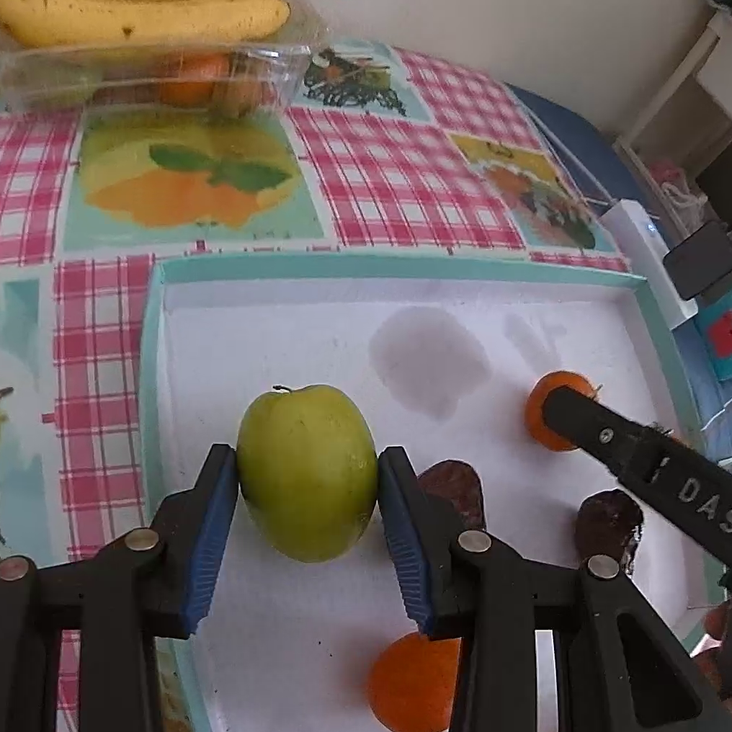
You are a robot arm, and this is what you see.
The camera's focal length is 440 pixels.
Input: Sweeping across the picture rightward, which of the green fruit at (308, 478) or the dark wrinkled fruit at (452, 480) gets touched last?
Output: the dark wrinkled fruit
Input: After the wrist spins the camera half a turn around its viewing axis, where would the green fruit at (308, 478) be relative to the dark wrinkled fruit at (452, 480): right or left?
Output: right
